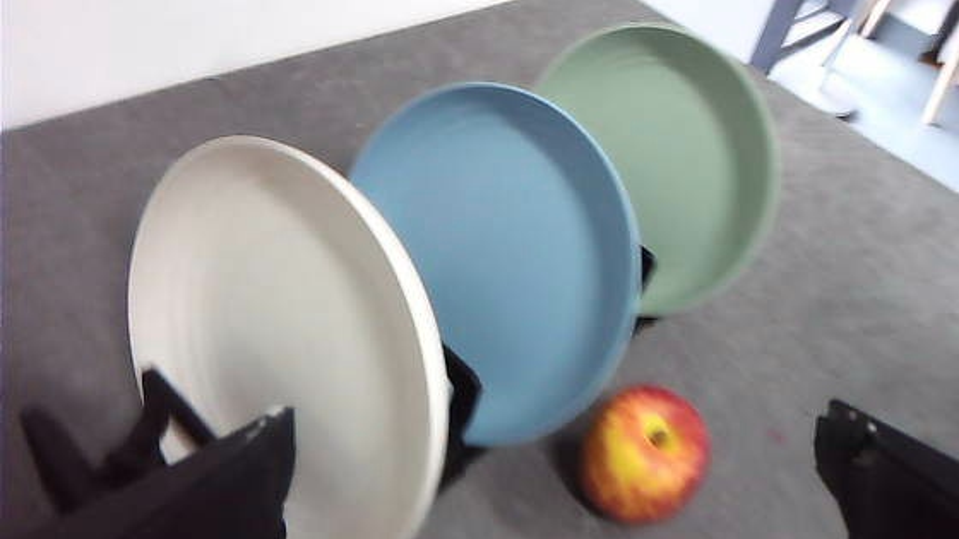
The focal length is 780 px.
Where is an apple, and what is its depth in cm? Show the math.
Position in the image: (646, 454)
Edges: (612, 519), (675, 393)
Size in pixels = sqrt((675 - 612)^2 + (519 - 393)^2) = 141 px
Real size ≈ 8.0 cm
Depth = focal length * real size / size in pixels = 780 * 8.0 / 141 = 44.3 cm
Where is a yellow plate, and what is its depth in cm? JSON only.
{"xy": [259, 325], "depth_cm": 38.3}
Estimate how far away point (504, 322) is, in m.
0.45
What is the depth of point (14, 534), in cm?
38.0
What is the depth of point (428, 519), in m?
0.44
